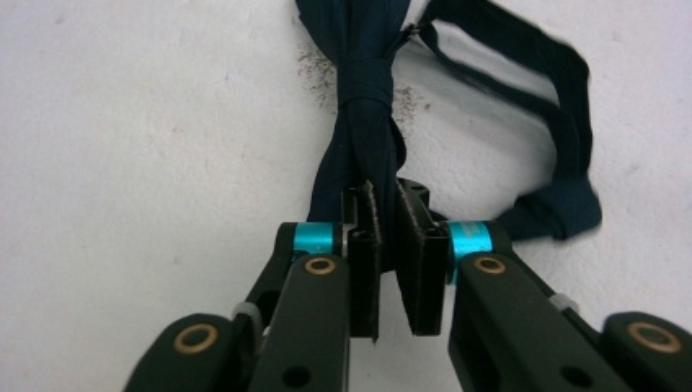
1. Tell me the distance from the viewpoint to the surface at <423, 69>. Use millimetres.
137
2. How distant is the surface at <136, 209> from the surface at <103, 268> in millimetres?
23
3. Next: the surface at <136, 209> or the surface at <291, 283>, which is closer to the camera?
surface at <291, 283>
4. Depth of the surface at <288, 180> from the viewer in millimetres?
129
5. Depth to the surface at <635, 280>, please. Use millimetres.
116
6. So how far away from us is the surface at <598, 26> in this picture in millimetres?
136
